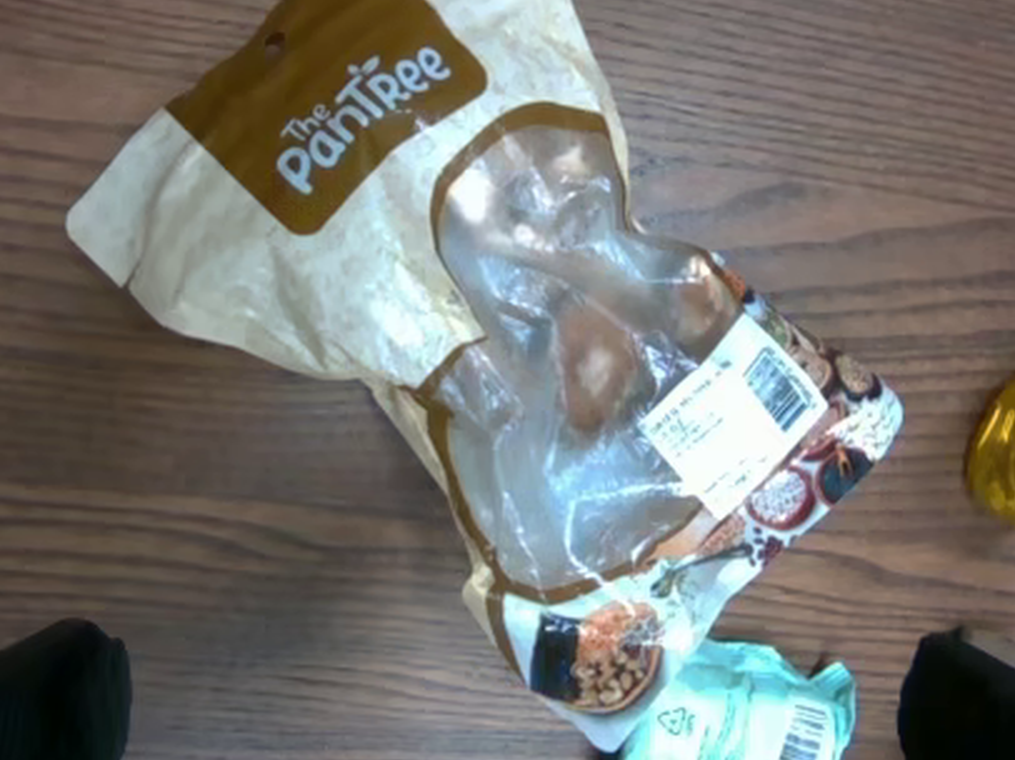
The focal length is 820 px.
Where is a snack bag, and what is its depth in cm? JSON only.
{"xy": [351, 216], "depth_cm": 20.0}
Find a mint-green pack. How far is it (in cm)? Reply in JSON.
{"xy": [741, 738], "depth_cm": 25.9}
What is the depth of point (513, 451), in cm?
22.2
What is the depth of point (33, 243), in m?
0.233
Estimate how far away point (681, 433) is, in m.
0.232
